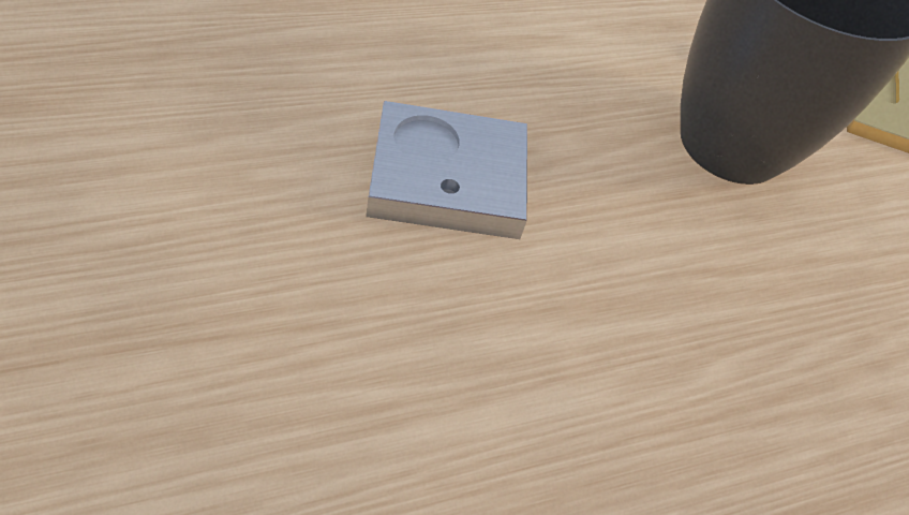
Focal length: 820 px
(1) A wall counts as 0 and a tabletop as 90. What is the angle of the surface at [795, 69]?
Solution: 2°
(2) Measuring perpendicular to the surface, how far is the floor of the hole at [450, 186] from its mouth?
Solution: 0.7 centimeters
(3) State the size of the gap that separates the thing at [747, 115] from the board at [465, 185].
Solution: 8.0 centimeters
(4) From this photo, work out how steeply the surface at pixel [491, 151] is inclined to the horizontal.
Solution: 0°
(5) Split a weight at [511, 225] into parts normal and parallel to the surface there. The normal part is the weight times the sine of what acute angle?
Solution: 0°
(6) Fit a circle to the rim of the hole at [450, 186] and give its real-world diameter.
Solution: 0.9 centimeters
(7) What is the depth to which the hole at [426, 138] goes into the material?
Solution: 0.3 centimeters
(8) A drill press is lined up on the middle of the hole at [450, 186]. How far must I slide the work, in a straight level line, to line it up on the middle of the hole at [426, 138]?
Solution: 3.0 centimeters
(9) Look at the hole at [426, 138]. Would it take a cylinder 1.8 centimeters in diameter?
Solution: yes
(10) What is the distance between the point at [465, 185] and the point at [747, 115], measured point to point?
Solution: 13.2 centimeters
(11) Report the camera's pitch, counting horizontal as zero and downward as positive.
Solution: 52°
